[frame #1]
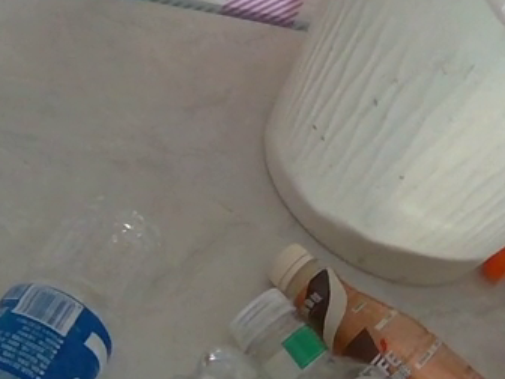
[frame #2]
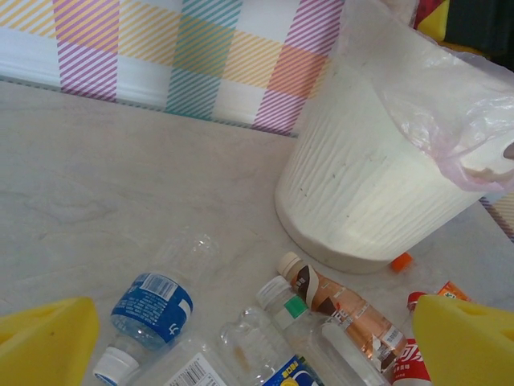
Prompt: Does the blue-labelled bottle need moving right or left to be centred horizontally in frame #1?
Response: right

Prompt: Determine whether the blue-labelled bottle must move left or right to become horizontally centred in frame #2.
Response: right

